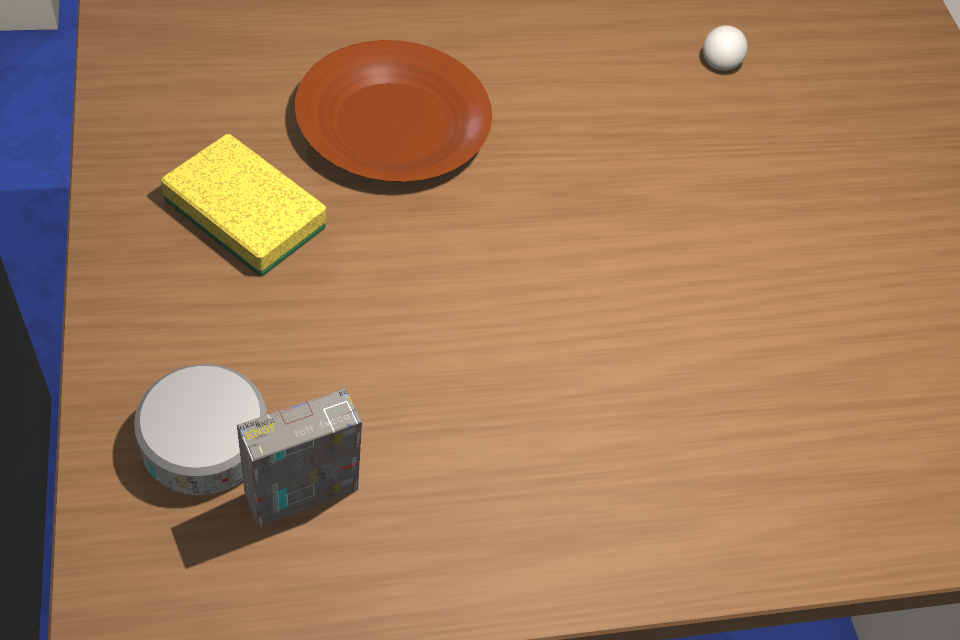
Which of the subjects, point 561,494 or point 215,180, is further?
point 215,180

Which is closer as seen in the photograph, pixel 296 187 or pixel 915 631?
pixel 296 187

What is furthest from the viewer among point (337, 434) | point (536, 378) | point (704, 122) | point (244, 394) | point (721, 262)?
point (704, 122)

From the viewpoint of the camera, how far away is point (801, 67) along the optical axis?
1.08 meters

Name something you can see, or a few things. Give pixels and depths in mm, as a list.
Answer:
- sponge [244, 204]: 881 mm
- can [196, 427]: 757 mm

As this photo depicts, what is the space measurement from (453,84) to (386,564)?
0.44 m

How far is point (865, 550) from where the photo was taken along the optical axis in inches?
31.49

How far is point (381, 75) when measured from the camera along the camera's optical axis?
1003 mm

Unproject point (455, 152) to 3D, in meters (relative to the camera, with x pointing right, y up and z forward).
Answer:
(-0.020, 0.137, 0.952)

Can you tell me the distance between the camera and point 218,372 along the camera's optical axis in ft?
2.57

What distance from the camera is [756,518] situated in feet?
2.64

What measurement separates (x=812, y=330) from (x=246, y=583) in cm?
46.8

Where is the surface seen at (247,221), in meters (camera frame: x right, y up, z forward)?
(-0.174, 0.074, 0.872)

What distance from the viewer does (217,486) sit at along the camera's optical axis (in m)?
0.76

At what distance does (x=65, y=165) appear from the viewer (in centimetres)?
181.8

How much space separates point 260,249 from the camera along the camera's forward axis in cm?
85.8

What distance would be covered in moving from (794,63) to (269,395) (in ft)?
1.95

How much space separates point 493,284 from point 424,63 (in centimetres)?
23.2
